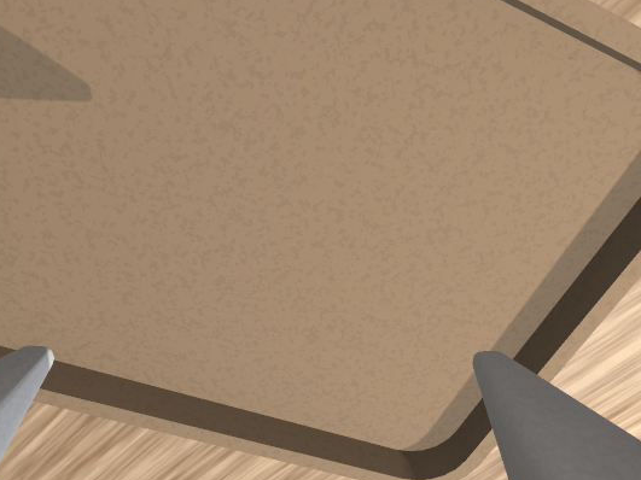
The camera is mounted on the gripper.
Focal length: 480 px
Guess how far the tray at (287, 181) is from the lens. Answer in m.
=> Looks like 0.172m.
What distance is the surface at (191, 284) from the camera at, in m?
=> About 0.191m.
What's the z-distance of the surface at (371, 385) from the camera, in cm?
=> Maybe 22.3cm.
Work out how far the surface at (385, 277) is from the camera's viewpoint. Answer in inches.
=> Around 7.7in.
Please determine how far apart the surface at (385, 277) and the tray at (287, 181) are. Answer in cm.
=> roughly 5.7cm
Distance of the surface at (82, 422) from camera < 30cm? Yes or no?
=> Yes.
